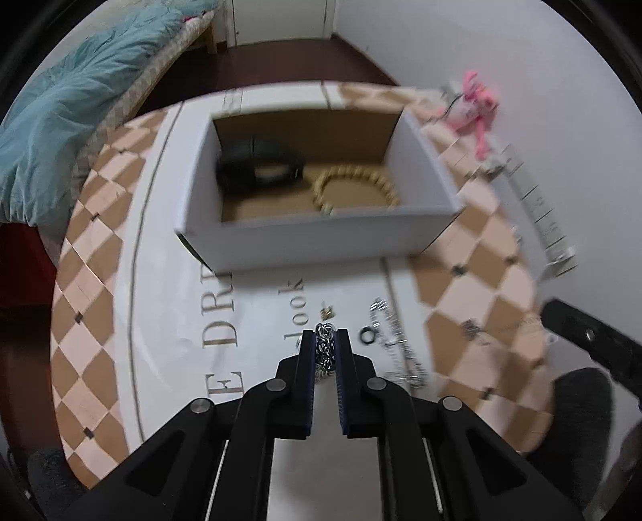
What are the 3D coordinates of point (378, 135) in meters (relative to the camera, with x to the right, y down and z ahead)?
(0.055, -0.136, 0.213)

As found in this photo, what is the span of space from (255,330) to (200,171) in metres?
0.123

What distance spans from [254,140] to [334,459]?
26.0 cm

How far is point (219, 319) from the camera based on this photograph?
175 mm

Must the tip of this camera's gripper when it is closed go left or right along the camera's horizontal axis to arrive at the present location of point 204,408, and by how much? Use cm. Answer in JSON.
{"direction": "left", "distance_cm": 3.8}

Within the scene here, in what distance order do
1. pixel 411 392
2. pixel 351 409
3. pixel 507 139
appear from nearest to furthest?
pixel 351 409 → pixel 411 392 → pixel 507 139

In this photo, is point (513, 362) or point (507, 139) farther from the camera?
point (507, 139)

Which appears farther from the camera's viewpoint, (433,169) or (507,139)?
(507,139)

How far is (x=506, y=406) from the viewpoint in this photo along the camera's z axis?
0.163m

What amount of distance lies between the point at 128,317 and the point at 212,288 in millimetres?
89

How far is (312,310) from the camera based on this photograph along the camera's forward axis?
18.5cm

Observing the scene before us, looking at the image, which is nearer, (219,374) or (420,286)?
(219,374)

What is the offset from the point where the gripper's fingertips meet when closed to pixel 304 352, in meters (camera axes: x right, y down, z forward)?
(-0.007, -0.001, -0.030)

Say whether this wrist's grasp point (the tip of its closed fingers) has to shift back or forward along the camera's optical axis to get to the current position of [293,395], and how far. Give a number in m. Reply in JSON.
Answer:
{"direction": "back", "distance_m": 0.054}

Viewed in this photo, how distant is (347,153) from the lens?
0.232 metres

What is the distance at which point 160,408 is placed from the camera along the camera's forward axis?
0.143 metres

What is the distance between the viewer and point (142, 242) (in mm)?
192

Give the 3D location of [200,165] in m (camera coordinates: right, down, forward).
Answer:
(-0.087, -0.077, 0.149)

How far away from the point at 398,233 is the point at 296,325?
10.0 cm

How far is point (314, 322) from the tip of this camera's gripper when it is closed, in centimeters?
5.2

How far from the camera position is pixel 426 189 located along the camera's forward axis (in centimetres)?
17.9

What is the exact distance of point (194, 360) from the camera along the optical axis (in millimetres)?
162

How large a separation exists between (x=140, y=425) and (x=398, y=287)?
253mm

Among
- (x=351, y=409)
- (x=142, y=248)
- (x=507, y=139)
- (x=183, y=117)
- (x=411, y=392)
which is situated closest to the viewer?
(x=351, y=409)

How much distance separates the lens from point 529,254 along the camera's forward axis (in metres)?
0.603

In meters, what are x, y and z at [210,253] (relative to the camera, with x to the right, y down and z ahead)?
(-0.074, -0.013, 0.151)

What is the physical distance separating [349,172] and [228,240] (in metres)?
0.146
